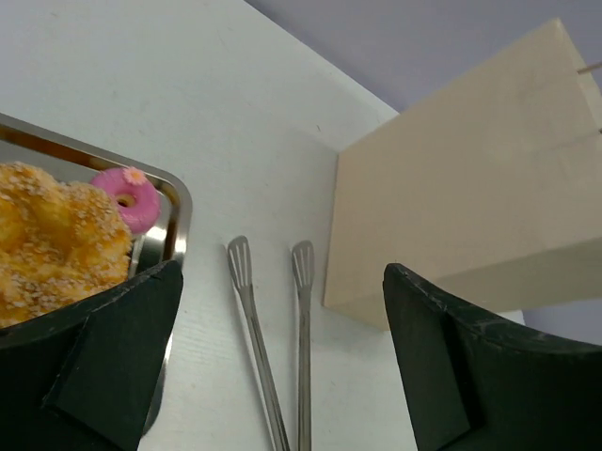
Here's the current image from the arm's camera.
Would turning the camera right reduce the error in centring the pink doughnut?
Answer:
no
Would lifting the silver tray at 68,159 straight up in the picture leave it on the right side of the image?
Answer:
no
